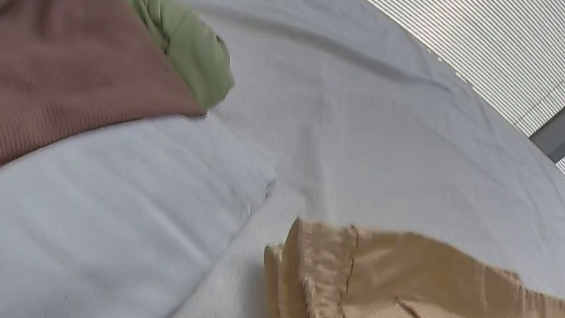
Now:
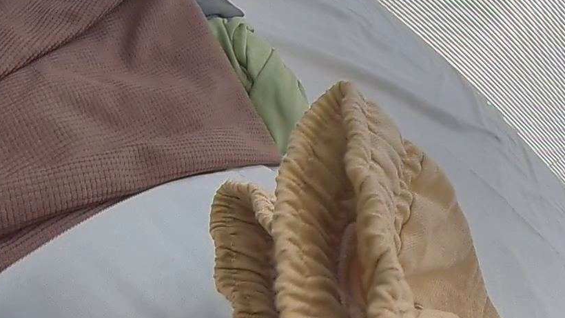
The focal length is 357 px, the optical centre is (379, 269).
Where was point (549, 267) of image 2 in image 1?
[507, 211]
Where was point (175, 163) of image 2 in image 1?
[83, 117]
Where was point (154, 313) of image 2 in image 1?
[63, 256]
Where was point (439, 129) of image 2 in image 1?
[382, 82]
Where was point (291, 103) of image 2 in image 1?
[209, 55]
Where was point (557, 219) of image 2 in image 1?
[516, 167]
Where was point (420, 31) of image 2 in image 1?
out of view
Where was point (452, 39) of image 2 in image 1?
out of view
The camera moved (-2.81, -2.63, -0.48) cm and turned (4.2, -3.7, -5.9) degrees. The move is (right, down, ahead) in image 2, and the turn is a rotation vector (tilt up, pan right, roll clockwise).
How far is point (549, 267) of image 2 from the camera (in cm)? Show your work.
In image 1: (507, 211)
Lens distortion: too large to triangulate
Depth by eye ≈ 55.1 cm
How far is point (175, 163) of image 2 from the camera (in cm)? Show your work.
In image 1: (83, 117)
Lens distortion: too large to triangulate
Depth by eye ≈ 15.4 cm
